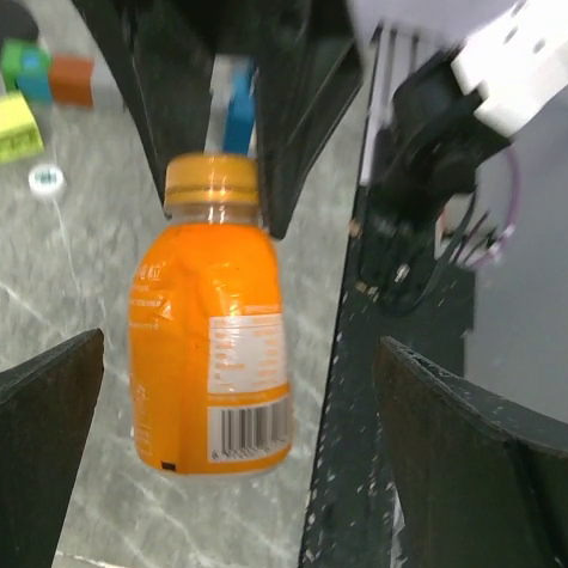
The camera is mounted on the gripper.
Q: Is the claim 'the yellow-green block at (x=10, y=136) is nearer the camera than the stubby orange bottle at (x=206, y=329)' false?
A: Yes.
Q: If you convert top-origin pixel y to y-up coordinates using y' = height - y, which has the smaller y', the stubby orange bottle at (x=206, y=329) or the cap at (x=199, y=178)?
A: The stubby orange bottle.
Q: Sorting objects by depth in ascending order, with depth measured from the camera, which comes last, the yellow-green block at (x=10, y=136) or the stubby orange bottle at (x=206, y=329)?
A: The yellow-green block.
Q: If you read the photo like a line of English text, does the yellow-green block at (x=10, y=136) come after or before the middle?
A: Before.
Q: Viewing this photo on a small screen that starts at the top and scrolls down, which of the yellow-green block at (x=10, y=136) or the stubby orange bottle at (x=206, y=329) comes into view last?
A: The stubby orange bottle.
